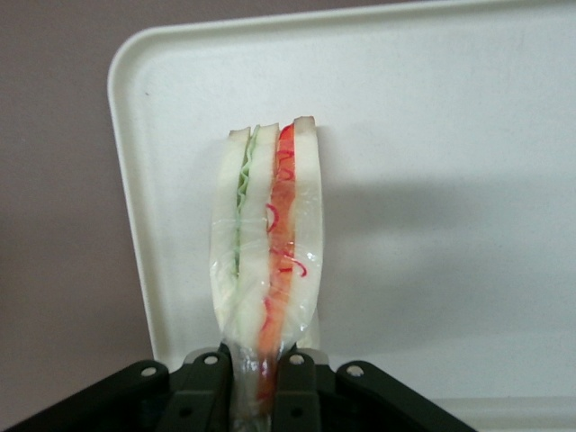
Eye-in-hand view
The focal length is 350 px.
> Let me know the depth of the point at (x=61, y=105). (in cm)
21.6
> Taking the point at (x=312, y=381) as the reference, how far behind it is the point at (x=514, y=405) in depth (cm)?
13.4
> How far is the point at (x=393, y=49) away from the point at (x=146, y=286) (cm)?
20.9
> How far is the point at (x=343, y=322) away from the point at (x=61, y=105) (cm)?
22.7
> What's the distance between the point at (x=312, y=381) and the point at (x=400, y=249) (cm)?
13.3
